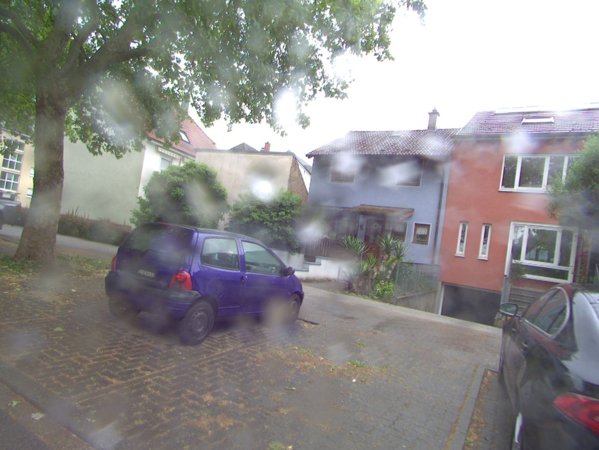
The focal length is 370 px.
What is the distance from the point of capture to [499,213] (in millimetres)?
15086

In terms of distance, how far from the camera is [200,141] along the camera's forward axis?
33660 millimetres

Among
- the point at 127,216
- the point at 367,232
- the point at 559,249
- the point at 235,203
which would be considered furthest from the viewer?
the point at 127,216

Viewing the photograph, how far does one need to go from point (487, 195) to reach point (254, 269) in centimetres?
1322

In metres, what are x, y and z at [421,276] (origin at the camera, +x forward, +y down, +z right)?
(12.97, 1.74, 4.30)

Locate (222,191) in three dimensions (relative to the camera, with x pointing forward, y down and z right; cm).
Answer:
(1870, -163, -388)

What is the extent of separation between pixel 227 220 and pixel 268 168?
13.1 feet

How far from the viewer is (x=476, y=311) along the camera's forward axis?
50.5ft

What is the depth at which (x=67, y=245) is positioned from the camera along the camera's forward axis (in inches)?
548

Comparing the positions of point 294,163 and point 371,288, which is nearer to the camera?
point 371,288

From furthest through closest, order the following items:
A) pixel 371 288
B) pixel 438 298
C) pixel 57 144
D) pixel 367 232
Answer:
pixel 367 232
pixel 438 298
pixel 371 288
pixel 57 144

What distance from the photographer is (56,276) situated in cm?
751

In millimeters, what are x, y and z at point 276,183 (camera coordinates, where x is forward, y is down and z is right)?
(21685, -2346, -1369)

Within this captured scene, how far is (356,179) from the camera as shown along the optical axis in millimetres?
18530

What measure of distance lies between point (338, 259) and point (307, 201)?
11.9 feet

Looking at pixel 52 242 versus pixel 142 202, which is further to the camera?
pixel 142 202

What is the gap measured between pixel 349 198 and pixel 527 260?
8.11 meters

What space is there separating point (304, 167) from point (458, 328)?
4582 centimetres

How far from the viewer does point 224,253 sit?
541cm

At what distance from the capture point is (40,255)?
310 inches

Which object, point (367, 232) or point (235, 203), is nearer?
point (367, 232)

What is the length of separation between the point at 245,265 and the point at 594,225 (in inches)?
371

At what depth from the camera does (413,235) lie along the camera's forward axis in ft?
55.1
